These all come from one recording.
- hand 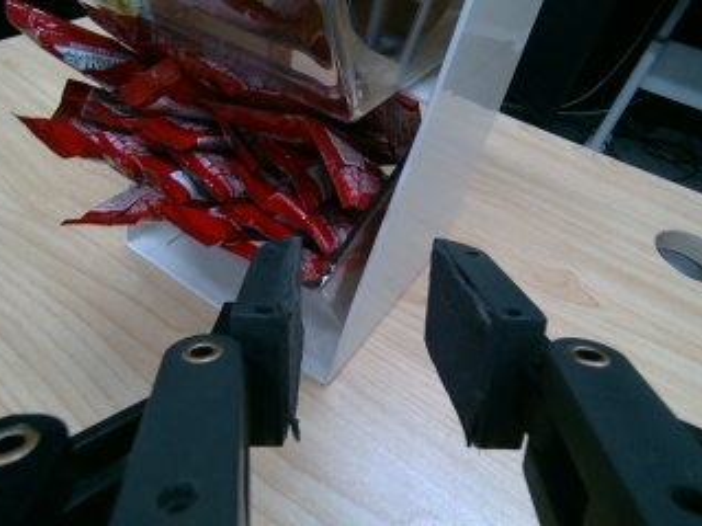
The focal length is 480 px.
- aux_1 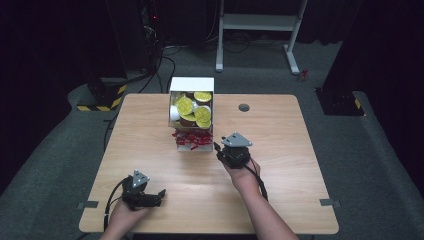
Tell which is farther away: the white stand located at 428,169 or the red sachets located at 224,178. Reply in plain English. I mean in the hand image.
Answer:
The white stand is deeper.
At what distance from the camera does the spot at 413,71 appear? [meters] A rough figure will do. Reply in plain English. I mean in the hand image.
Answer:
Around 0.14 m.
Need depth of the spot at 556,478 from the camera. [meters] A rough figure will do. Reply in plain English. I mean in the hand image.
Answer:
That's 0.07 m.
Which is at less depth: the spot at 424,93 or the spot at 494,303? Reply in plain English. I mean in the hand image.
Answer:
The spot at 494,303, it seems.
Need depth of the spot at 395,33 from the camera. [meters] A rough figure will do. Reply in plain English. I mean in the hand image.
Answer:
Depth: 0.12 m.
